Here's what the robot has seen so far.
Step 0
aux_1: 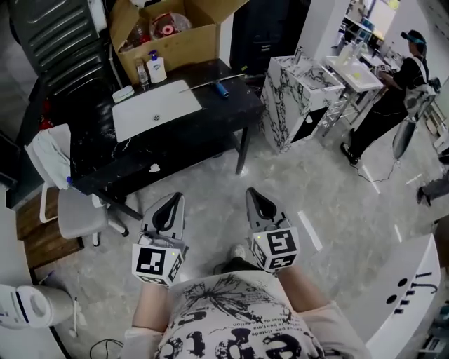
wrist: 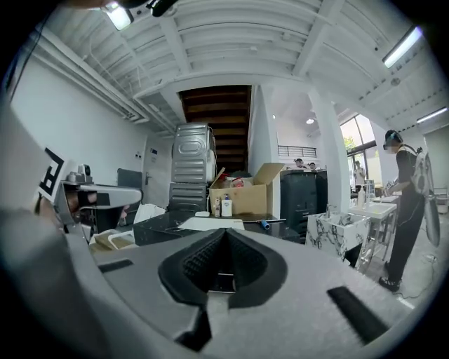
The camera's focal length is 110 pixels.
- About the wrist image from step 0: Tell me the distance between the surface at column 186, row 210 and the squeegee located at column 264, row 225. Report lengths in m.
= 0.99
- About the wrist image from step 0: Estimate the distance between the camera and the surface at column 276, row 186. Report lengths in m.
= 1.15
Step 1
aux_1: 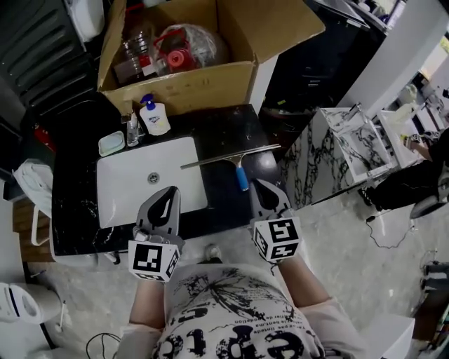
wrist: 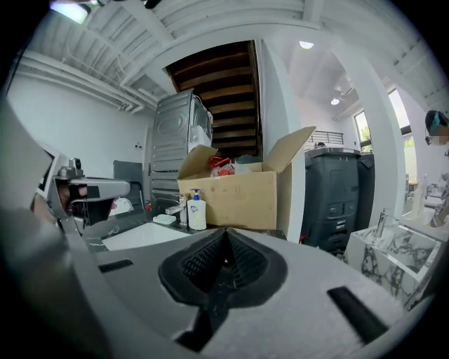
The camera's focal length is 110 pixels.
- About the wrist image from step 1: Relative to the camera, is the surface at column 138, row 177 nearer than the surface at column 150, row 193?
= Nope.
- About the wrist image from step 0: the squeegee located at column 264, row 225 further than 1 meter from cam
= Nope.
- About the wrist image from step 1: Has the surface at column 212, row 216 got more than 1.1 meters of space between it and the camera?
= Nope.
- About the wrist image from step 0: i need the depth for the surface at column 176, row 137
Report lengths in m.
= 1.34
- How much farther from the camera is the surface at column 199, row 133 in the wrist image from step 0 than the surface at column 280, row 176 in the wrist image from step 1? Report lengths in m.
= 0.56
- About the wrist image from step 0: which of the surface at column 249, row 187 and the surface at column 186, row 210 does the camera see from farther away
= surface at column 186, row 210
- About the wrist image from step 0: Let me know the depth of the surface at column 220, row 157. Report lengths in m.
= 2.87
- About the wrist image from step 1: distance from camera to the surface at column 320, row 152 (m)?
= 0.62
